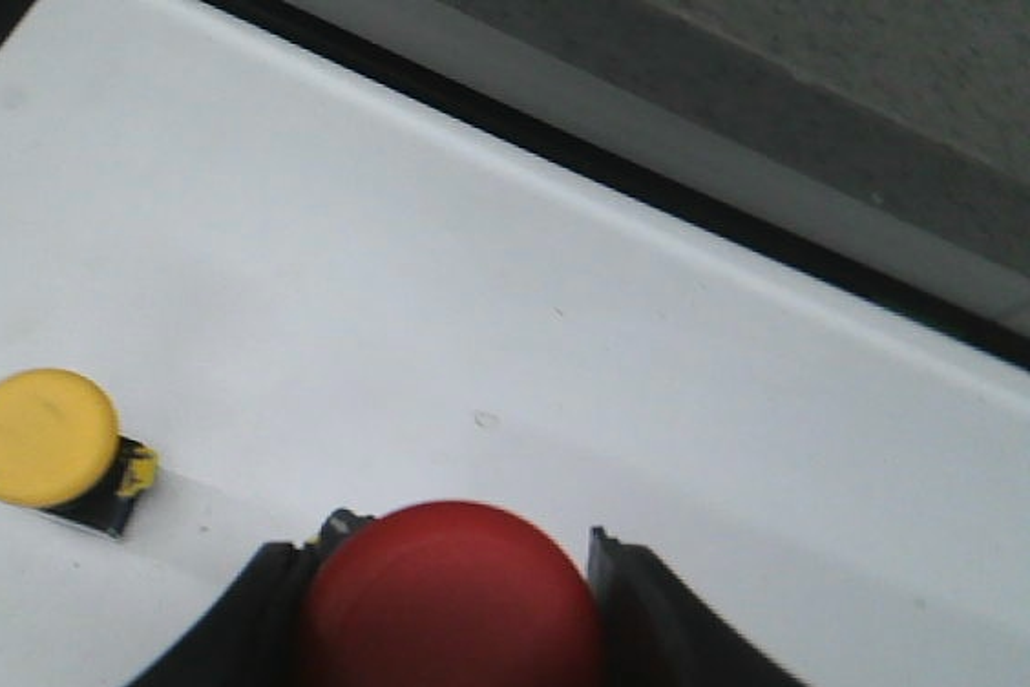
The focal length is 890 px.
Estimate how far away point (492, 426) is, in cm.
33.4
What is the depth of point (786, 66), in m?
0.284
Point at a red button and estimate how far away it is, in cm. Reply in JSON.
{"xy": [451, 656], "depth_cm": 10.3}
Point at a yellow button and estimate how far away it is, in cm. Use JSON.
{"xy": [41, 439], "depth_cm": 23.2}
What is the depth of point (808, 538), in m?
0.341
